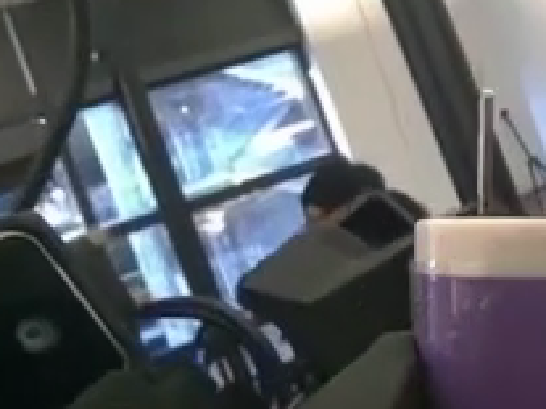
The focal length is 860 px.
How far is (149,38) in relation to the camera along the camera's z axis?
473.2 centimetres

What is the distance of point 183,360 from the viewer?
19.8 cm

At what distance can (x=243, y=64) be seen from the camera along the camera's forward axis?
15.544 feet

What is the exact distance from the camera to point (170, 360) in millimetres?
197

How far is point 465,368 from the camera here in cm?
9.4

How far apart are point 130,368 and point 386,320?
57 millimetres

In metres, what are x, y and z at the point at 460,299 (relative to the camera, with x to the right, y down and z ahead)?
(0.021, 0.011, 0.094)

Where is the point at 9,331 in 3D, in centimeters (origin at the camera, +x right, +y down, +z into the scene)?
(-5.4, 2.7, 19.5)

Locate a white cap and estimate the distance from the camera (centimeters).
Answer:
(536, 249), 9.3 centimeters

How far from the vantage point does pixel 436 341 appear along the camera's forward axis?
96mm

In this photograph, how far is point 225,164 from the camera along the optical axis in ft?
15.284

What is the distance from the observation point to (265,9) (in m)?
4.782
